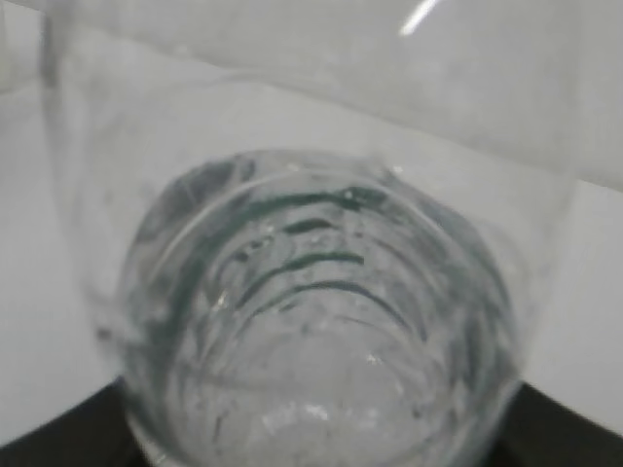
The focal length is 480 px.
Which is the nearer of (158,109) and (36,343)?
(36,343)

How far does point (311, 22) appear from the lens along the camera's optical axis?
43.7 centimetres

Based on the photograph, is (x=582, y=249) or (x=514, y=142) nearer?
(x=582, y=249)

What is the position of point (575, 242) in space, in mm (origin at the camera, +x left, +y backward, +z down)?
(-178, -328, 18)

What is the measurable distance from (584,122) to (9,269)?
41.8 centimetres

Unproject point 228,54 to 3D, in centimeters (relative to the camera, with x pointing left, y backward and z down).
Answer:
(8.7, -49.1, -16.5)

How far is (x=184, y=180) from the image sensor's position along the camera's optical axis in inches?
12.89

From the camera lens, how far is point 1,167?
0.310m

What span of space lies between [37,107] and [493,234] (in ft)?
1.170

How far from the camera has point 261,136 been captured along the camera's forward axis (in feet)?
1.282

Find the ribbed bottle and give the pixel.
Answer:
[321, 321]

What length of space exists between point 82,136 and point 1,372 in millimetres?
206

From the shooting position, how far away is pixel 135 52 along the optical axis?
49.5 centimetres

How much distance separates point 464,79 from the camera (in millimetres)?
413

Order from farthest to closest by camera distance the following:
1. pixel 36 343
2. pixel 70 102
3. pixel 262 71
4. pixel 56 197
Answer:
pixel 262 71 > pixel 70 102 > pixel 56 197 > pixel 36 343

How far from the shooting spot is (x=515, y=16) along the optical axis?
371 millimetres

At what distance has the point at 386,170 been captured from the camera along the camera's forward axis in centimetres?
37.6

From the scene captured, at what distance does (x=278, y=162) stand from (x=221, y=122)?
7.5cm
